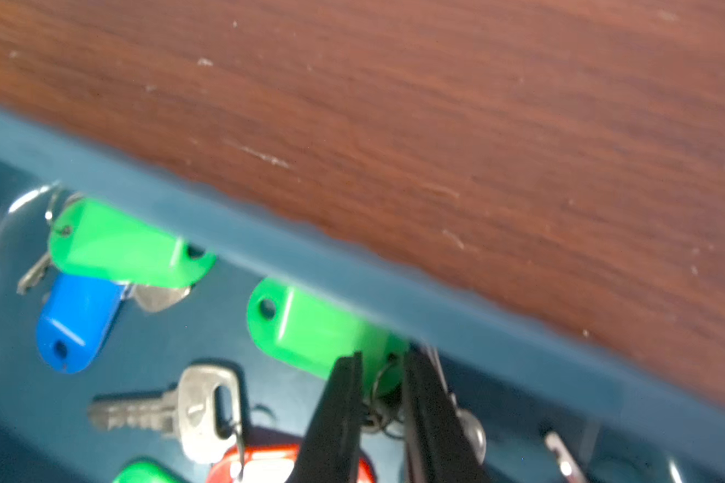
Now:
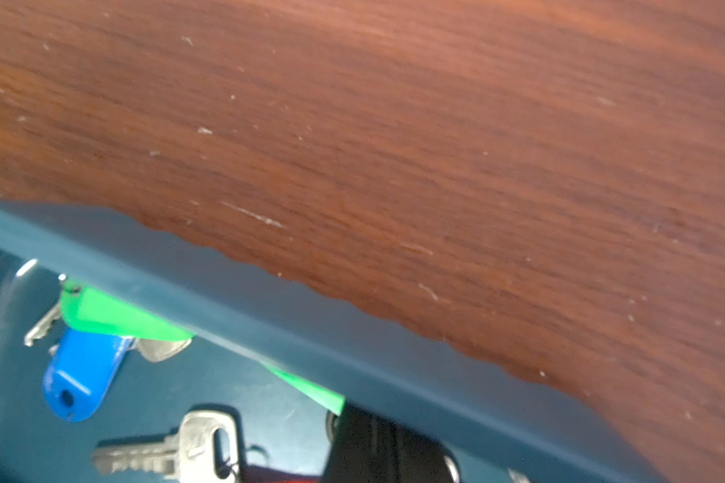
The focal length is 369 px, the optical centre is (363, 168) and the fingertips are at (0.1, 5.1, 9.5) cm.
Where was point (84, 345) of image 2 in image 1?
[77, 291]
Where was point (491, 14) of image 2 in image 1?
out of view
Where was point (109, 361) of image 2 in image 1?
[104, 309]
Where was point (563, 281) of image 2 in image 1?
[612, 227]
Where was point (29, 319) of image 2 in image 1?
[21, 266]
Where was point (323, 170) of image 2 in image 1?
[335, 103]
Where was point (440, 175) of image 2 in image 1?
[469, 107]
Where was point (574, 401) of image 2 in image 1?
[628, 363]
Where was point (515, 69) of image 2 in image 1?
out of view
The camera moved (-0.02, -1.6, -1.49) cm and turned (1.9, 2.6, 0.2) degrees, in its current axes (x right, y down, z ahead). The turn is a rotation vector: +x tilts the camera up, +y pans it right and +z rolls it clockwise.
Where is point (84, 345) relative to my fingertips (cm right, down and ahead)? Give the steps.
Match in image 1: (77, 291)
Lens distortion: small
Without the rotation = (77, 291) rotated by (-1.9, -2.6, -0.2) degrees = (46, 311)
Parallax in x = 46 - 84 = -38 px
Pixels from centre = 46 - 363 = -317 px
Depth = (focal length * move right - pixels from centre * move ahead) / parallax = (369 * (-0.02) - (-317) * (-1.49)) / (-38) = (-7.38 - 472.33) / (-38) = -479.71 / (-38) = 12.6 cm
Right of the camera ~ -9.6 cm
Down from the camera ~ 5.7 cm
From the fingertips = (right, down, depth) - fingertips = (-9.6, 5.7, 12.6) - (0.1, 5.1, 9.5) = (-9.7, 0.6, 3.1) cm
Is that point where the fingertips would close? no
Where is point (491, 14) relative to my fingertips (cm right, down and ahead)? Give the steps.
Match in image 1: out of view, so can't triangulate
Depth by eye ~ 13.2 cm
Right of the camera ~ 4.6 cm
Down from the camera ~ -5.1 cm
From the fingertips = (right, down, depth) - fingertips = (4.6, -5.1, 13.2) - (0.1, 5.1, 9.5) = (4.5, -10.2, 3.7) cm
Is that point where the fingertips would close? no
